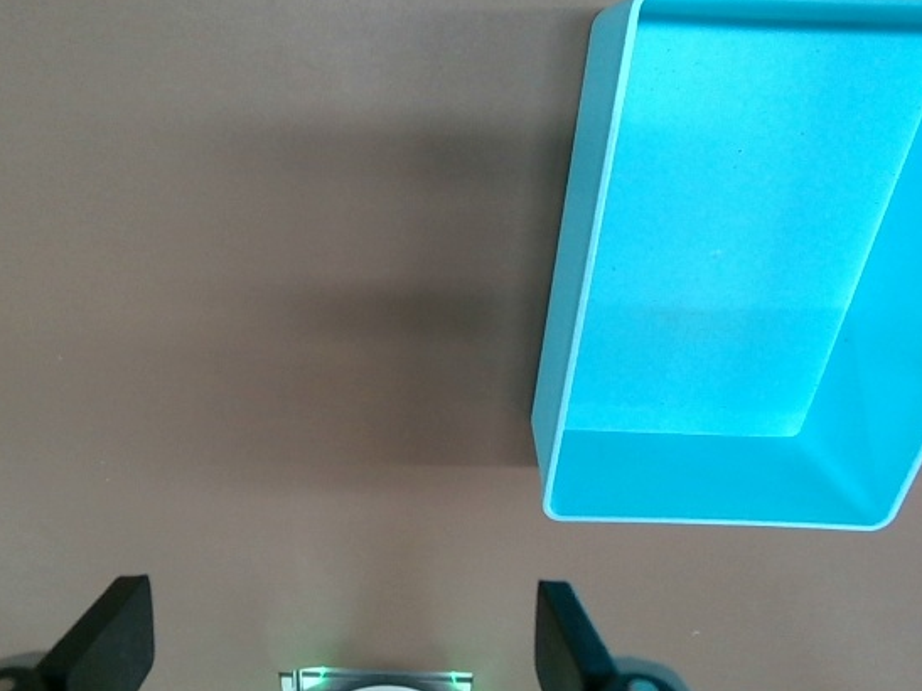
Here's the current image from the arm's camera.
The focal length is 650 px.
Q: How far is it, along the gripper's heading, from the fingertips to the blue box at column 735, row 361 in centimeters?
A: 33.7 cm
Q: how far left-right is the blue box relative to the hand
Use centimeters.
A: right by 27.7 cm
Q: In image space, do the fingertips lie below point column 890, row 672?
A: no
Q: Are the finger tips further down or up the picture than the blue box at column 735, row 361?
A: down
